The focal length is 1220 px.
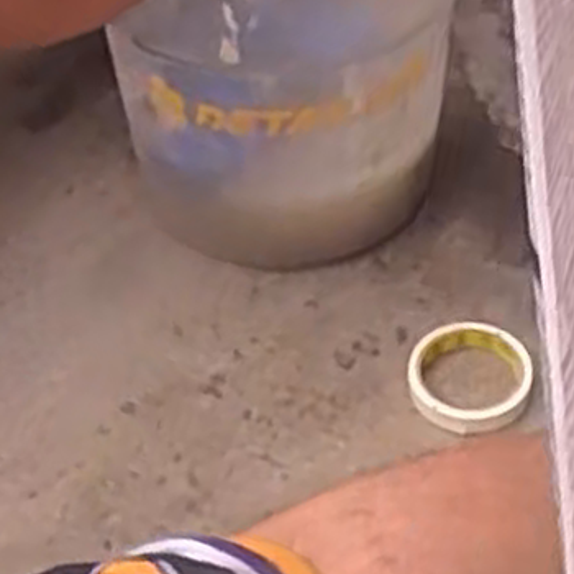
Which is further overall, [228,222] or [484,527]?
[228,222]

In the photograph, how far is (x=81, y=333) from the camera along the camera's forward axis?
1013 mm

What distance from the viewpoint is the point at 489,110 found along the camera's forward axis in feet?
3.776

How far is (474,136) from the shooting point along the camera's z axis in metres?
1.108

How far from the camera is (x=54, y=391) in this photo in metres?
0.974

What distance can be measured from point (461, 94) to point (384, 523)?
710mm

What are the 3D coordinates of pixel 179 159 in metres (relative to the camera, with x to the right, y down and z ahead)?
(-0.086, -0.101, 0.973)

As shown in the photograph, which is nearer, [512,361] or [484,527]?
[484,527]

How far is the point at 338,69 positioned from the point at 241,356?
9.79 inches

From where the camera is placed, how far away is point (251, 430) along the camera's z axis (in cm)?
93.2

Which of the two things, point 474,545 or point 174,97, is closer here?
point 474,545

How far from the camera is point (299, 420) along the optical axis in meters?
0.935

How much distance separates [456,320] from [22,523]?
0.356 metres

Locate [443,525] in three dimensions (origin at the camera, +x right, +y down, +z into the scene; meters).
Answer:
(0.066, 0.099, 0.523)

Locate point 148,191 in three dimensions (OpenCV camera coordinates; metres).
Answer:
(-0.126, -0.088, 1.119)

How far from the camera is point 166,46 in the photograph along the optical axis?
860mm

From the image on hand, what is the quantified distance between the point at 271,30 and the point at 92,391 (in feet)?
1.044

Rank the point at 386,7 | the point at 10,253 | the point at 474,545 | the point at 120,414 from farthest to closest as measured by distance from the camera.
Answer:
the point at 10,253 > the point at 120,414 > the point at 386,7 > the point at 474,545

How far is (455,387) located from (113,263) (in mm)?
318

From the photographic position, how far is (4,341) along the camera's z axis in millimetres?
1023

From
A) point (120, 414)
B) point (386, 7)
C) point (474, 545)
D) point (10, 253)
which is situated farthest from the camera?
point (10, 253)

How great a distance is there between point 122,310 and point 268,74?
0.263m

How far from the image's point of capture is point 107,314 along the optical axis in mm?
1024
